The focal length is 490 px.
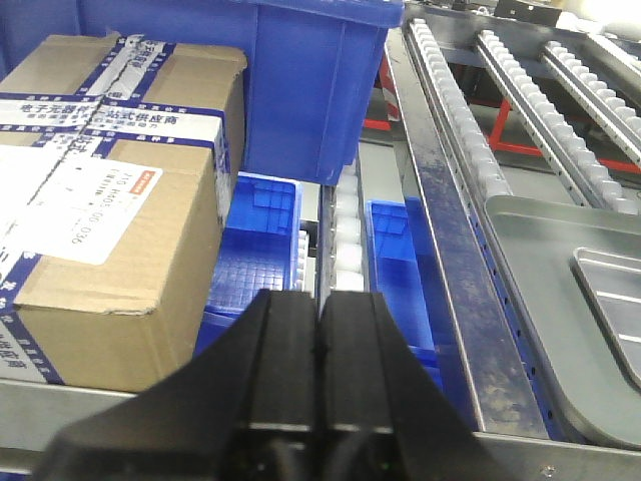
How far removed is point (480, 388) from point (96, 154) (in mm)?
265

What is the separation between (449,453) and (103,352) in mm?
200

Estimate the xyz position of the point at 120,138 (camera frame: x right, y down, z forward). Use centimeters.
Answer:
(-11.1, -4.7, 29.5)

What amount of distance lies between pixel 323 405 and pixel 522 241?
391 millimetres

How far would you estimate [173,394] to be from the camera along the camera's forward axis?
2.96 inches

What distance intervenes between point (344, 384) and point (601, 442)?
10.86 inches

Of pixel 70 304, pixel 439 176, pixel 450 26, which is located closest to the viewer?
pixel 70 304

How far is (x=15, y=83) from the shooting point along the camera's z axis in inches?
12.98

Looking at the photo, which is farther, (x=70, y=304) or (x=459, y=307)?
(x=459, y=307)

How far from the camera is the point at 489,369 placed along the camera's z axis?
0.316 m

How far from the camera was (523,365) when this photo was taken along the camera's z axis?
1.022 ft

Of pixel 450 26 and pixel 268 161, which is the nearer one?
pixel 268 161

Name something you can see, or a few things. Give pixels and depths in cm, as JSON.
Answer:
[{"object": "cardboard box", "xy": [110, 181], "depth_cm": 26.8}]

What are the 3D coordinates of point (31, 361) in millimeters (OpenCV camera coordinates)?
(-130, 67, 235)

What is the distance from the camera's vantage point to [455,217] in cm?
41.9

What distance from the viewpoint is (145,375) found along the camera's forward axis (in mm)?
242

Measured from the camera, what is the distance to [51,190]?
0.259m

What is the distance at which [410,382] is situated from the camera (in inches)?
3.35
